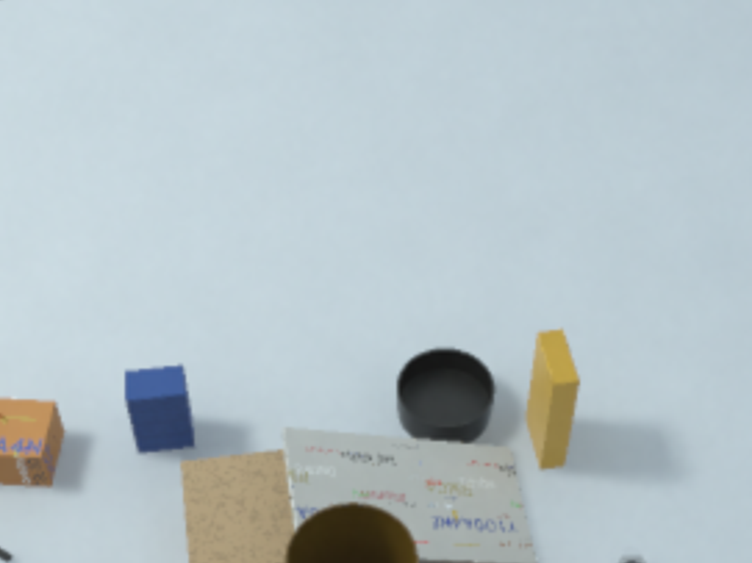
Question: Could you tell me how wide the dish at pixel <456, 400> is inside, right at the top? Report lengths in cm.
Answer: 6 centimeters.

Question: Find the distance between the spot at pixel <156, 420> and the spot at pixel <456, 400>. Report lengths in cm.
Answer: 19 centimeters.

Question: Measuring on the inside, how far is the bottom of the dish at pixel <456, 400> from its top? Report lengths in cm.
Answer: 2 centimeters.

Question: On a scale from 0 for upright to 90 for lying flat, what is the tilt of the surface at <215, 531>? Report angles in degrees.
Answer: 90°.

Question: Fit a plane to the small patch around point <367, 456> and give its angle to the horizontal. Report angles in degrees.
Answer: 20°.

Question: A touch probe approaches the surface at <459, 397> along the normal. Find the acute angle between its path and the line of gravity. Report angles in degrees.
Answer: 0°.

